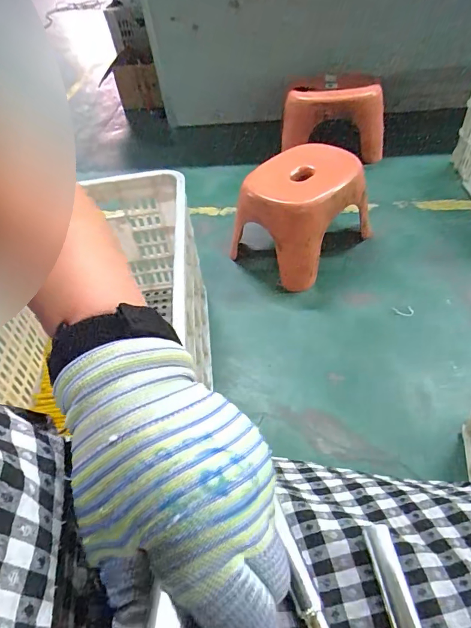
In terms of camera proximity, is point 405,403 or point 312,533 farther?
point 405,403

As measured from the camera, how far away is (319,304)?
851 mm

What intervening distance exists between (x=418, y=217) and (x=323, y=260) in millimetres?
279

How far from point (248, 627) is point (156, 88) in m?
1.659

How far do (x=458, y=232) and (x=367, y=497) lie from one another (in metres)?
0.852

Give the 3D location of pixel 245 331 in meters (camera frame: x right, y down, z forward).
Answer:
(0.021, 0.035, 0.815)

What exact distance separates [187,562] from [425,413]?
634 mm

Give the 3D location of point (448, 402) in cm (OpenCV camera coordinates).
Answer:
(35.6, 14.8, 67.9)

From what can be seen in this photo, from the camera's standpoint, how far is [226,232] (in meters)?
1.043

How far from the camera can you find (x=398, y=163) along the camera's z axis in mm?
1111

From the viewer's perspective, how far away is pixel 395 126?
1404 mm

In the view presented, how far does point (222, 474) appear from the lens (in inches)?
6.19

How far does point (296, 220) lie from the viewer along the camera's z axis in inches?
31.04

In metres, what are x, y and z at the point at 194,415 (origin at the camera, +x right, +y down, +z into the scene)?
(-0.018, 0.045, 0.180)

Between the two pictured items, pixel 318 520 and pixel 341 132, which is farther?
pixel 341 132

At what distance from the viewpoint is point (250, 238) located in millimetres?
990

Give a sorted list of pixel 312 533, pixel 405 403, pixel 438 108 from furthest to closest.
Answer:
pixel 438 108 → pixel 405 403 → pixel 312 533

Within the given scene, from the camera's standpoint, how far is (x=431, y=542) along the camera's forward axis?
0.237 meters

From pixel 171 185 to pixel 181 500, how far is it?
2.188 feet

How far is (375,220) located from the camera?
3.277 ft

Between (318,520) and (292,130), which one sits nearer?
(318,520)

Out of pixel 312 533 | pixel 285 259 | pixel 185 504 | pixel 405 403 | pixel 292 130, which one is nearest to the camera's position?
pixel 185 504

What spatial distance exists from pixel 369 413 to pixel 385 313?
0.737 ft
